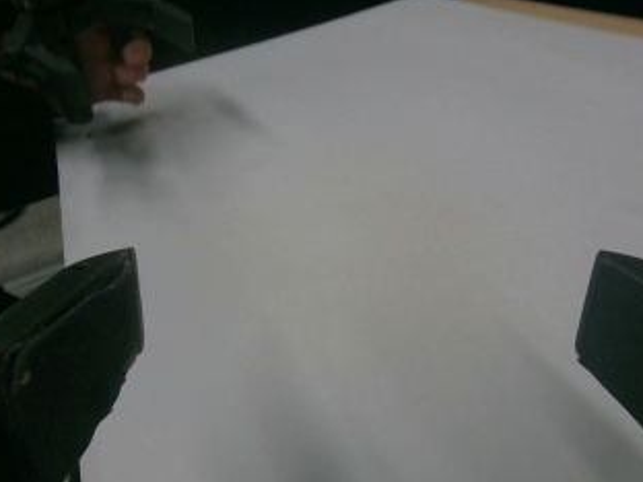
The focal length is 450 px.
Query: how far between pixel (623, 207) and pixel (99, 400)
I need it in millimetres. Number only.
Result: 258
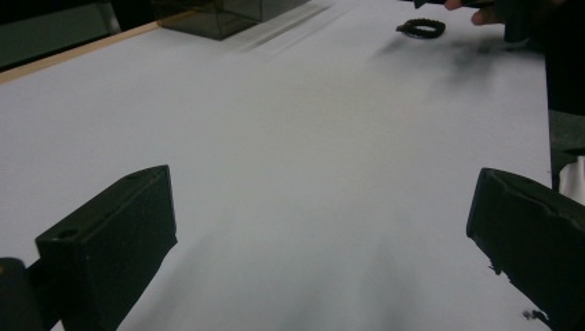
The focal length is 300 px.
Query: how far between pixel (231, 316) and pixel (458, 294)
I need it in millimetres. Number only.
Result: 112
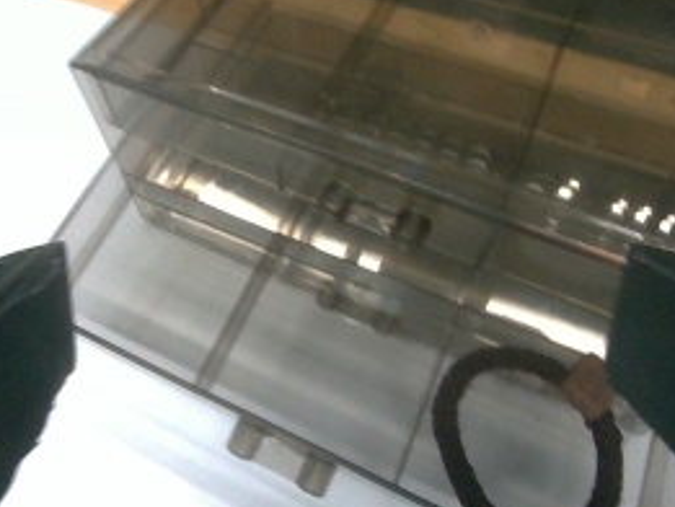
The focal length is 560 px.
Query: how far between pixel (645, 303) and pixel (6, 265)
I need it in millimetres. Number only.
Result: 93
